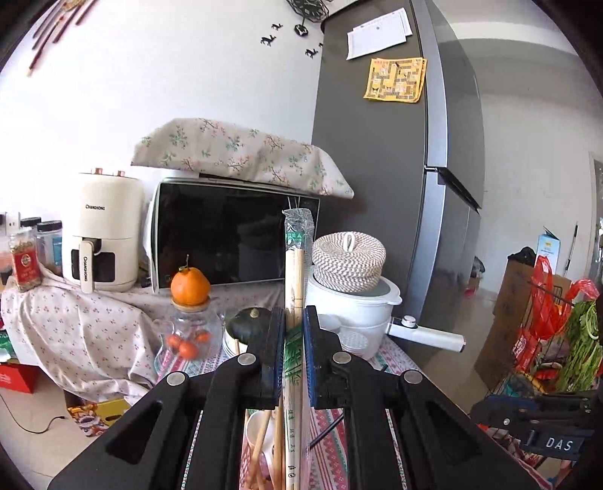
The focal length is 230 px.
Q1. Which has more distance from the camera: pixel column 252, row 294 or pixel column 334, row 253?
A1. Pixel column 252, row 294

Q2. What distance separates pixel column 162, row 101 from the camera?
A2. ~62.2 centimeters

Q3. Looking at this photo, what's the depth of pixel column 228, row 207?
A3. ~52.9 centimeters

Q4. Tell which is farther away: pixel column 472, row 388 or pixel column 281, row 340.
A4. Pixel column 472, row 388

Q5. distance from camera to pixel column 369, row 113?
A5. ~70.6 centimeters

